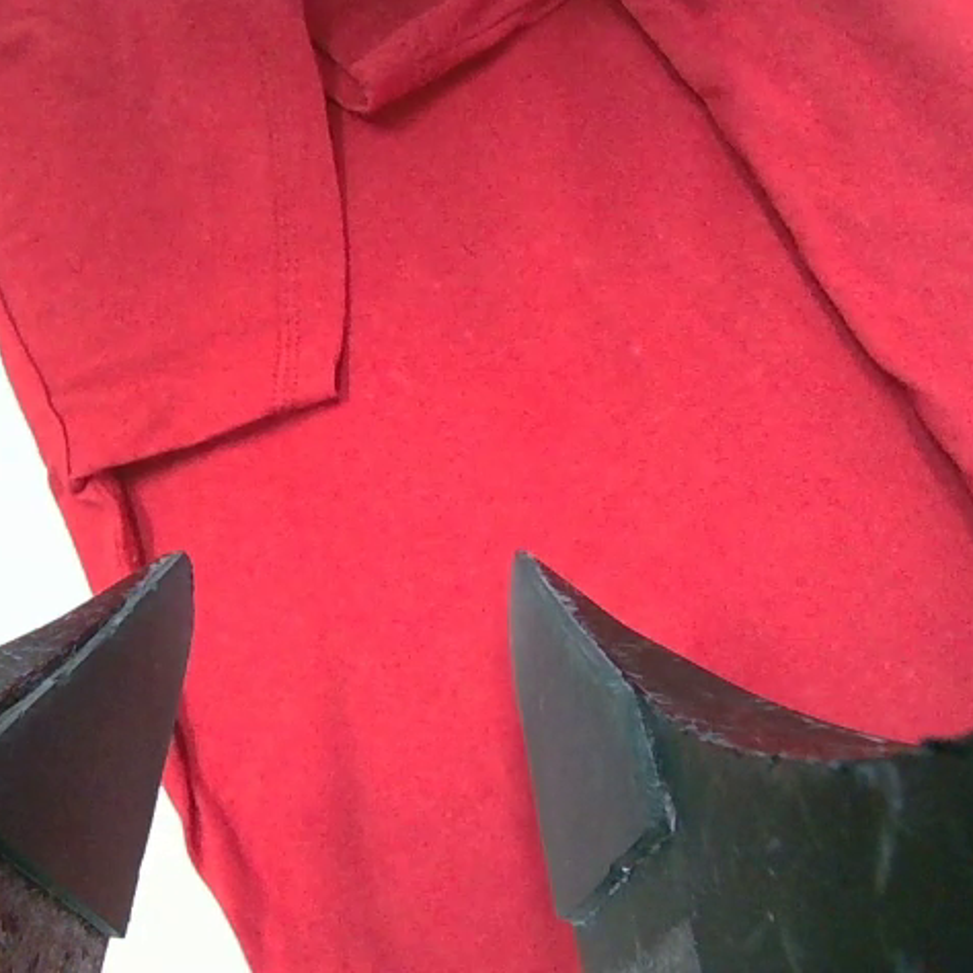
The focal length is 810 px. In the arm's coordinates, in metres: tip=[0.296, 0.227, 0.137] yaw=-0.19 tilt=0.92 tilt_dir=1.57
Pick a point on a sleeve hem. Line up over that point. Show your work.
Sleeve hem: at (216, 397)
Where the gripper would land: (453, 540)
Offset right in the picture ≈ -0.085 m
Offset up in the picture ≈ 0.050 m
Picture right, in the arm's axes = (cos(yaw), sin(yaw)) = (cos(-0.19), sin(-0.19)) = (0.982, -0.189)
Picture up, in the arm's axes = (-sin(yaw), cos(yaw)) = (0.189, 0.982)
Move = offset right · picture right + offset up · picture up = -0.085 · (0.982, -0.189) + 0.050 · (0.189, 0.982) = (-0.074, 0.065) m
New position = tip + move = (0.296, 0.227) + (-0.074, 0.065) = (0.222, 0.292) m
Distance to move = √((-0.074)² + 0.065²) = 0.098 m
Already lined up (within 0.02 m)? 0.098 ≥ 0.02, so no
